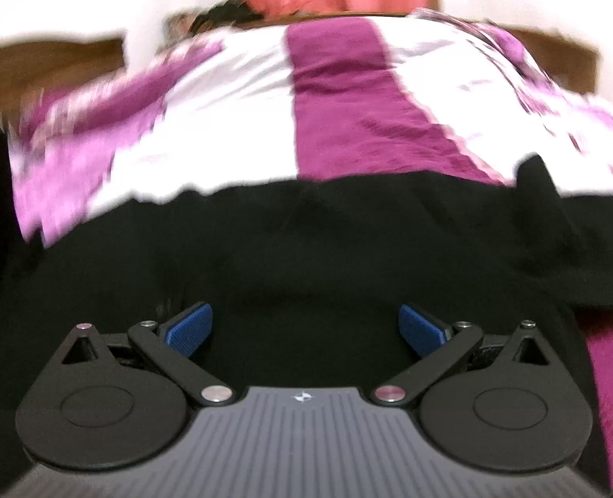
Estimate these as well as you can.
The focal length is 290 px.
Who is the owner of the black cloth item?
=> The photo does not show who owns the black cloth item, so I cannot tell.
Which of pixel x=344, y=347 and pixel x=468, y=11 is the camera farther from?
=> That would be pixel x=468, y=11.
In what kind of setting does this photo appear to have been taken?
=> The photo appears to have been taken at a bed, indoors.
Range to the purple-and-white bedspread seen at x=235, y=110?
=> It's about 45.3 cm away.
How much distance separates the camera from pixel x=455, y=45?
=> That's 44.5 cm.
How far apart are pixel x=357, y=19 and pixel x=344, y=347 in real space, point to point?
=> My estimate is 64.0 cm.
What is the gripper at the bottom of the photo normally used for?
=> A gripper is normally used for grasping, holding and moving objects.
